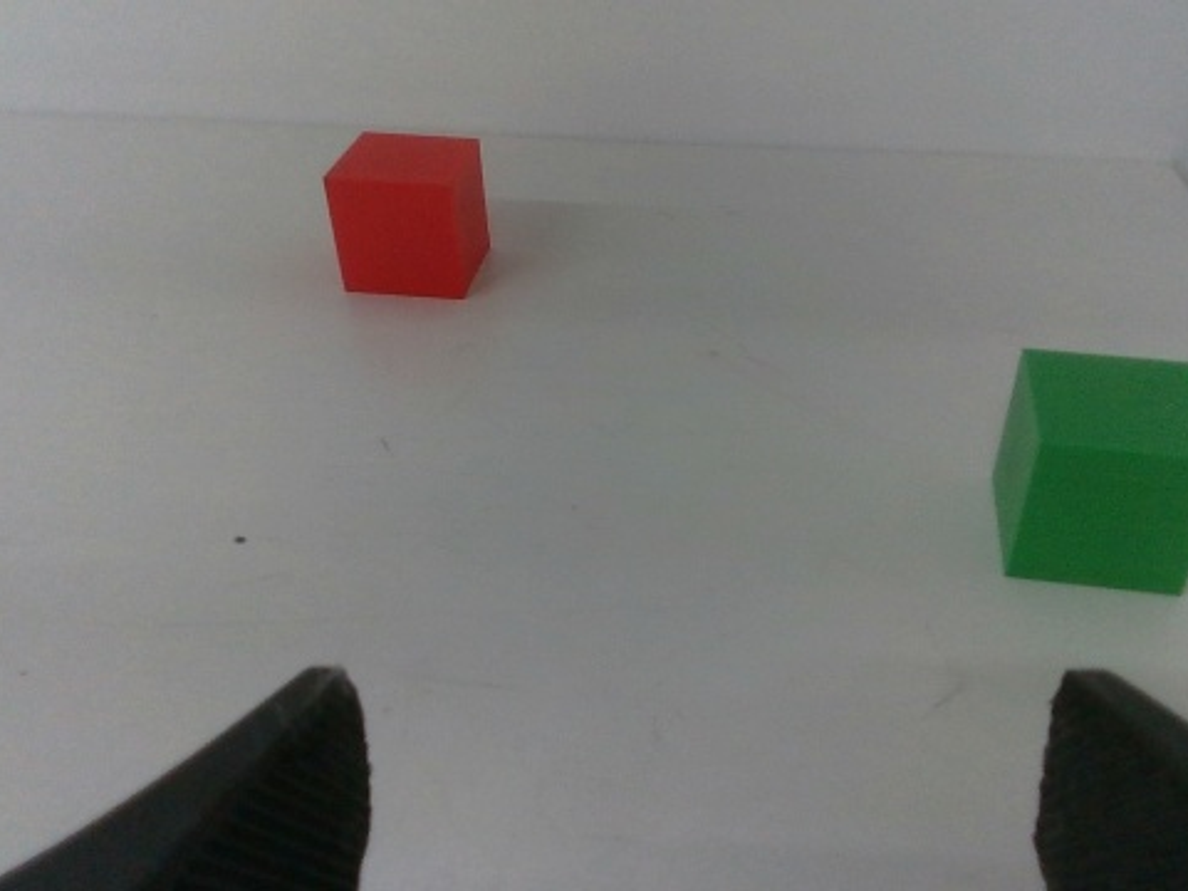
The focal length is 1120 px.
**How much jaw opening does the red cube at 407,214 require? No need to be exact. Tell me briefly.**
About 7 centimeters.

